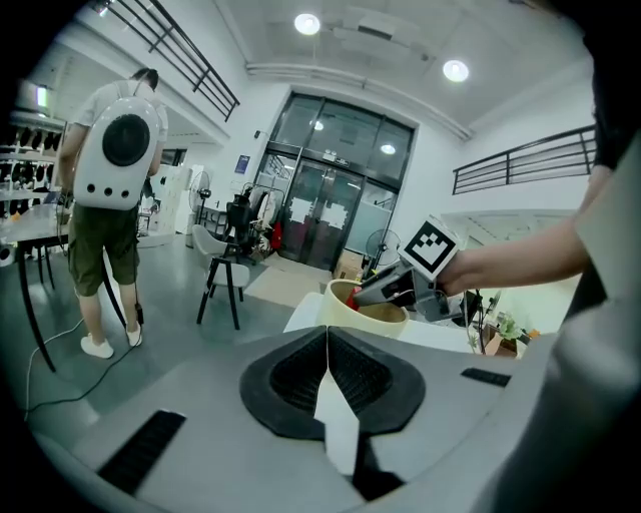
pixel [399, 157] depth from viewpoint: 3.4m
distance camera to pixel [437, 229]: 0.2m
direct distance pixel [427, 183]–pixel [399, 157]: 1.0m
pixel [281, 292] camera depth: 2.1m
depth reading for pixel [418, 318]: 2.6m
